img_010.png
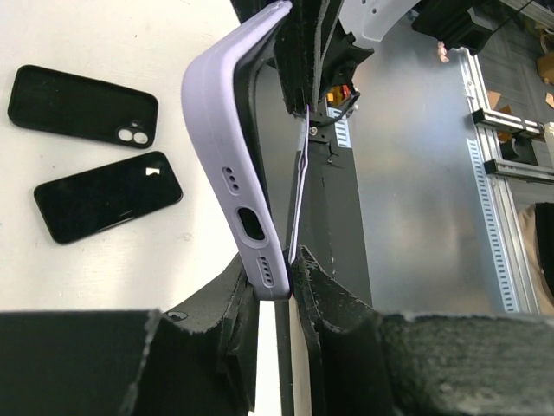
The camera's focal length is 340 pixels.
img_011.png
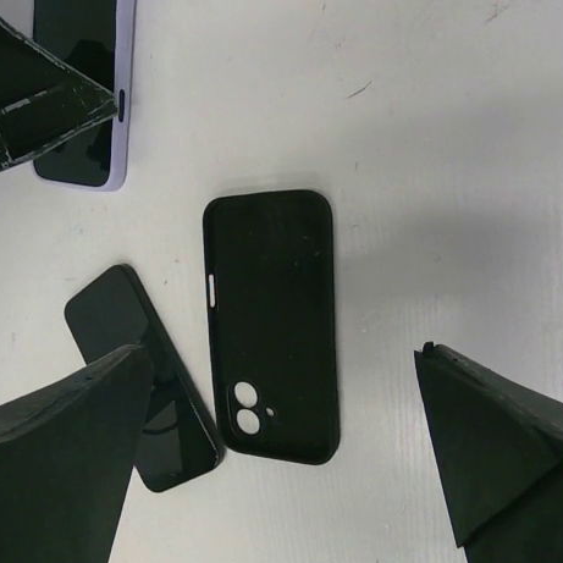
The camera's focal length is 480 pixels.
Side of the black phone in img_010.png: left.
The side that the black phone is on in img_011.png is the left.
